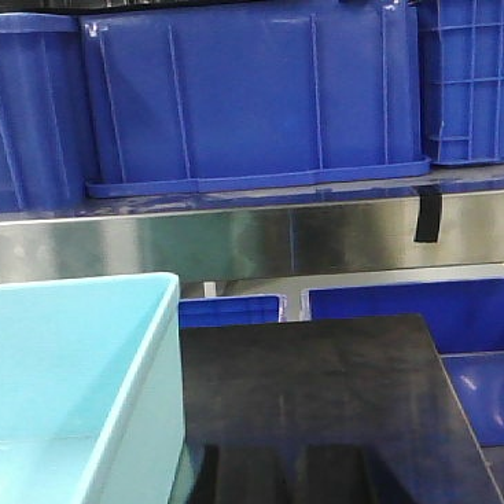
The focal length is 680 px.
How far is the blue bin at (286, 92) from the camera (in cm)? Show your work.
Physical span ~ 32.7 cm
Opposite edges: (93, 107), (417, 82)
Span in the image = sqrt((417 - 93)**2 + (107 - 82)**2) = 325 px
Depth = focal length * physical span / span in the image = 680 * 32.7 / 325 = 68.4 cm
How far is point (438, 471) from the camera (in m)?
0.370
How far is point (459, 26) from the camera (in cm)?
66.9
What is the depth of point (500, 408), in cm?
110.4
